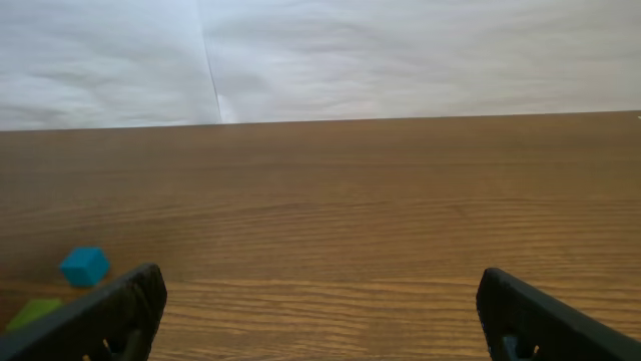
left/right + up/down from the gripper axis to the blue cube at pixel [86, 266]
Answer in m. left: 0.225 m / down: 0.142 m
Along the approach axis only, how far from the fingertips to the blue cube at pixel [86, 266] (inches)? 6.3 in
